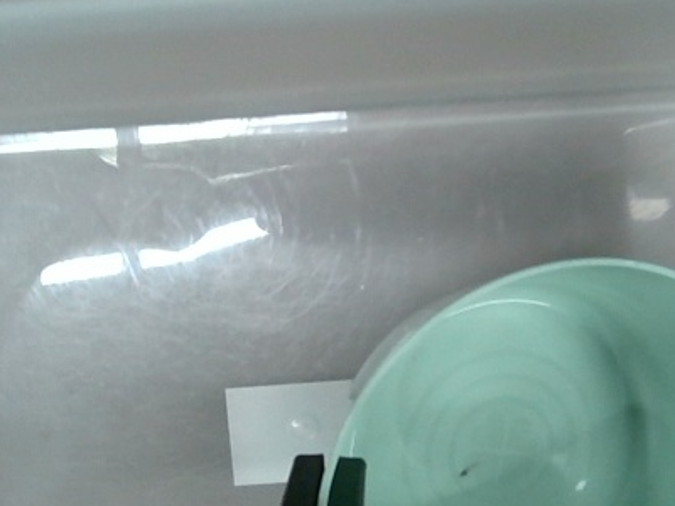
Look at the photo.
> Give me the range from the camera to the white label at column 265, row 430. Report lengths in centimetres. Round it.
about 23 centimetres
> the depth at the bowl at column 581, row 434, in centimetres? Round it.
about 19 centimetres
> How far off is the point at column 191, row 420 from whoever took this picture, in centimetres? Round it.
about 23 centimetres
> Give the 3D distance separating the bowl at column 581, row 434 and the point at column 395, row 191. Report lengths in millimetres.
about 98 millimetres
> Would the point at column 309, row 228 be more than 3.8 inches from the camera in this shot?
yes
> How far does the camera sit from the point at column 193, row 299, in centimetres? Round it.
about 23 centimetres
